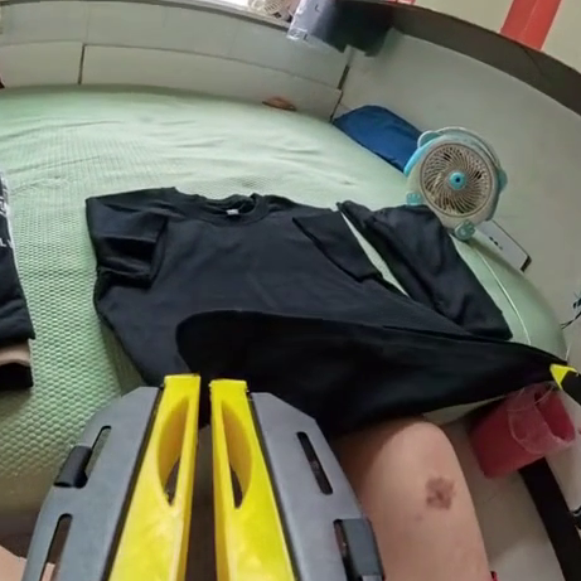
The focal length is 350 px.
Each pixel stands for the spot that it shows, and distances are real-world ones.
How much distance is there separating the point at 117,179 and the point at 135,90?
1.22 metres

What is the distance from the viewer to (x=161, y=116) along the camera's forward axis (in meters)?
1.27

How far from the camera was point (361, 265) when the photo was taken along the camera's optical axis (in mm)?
739

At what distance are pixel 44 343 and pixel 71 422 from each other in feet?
0.39

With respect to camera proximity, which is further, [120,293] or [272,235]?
[272,235]

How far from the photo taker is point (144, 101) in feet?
4.68

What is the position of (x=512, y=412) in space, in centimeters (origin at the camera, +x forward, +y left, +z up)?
(113.8, -83.5, -37.4)

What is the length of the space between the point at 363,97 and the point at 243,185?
1.70 meters

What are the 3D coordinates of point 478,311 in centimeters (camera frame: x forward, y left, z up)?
(75.0, -41.6, -2.4)

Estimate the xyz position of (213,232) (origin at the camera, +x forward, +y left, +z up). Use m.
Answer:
(0.661, 0.139, 0.112)

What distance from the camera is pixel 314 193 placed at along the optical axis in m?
1.00

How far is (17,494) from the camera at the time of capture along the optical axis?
26.2 cm

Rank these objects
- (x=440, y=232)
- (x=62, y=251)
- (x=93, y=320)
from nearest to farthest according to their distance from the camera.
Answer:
(x=93, y=320) → (x=62, y=251) → (x=440, y=232)

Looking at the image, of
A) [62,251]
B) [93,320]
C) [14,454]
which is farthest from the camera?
[62,251]

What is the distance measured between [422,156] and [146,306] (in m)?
1.07

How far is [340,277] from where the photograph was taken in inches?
27.07

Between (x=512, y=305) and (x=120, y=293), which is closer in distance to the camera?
(x=120, y=293)

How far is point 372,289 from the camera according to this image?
68.4cm

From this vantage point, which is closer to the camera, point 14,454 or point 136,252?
point 14,454

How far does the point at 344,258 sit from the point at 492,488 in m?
1.17

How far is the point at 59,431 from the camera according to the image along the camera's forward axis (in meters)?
0.31

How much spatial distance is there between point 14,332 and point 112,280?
0.599ft

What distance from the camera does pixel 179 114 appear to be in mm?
1357
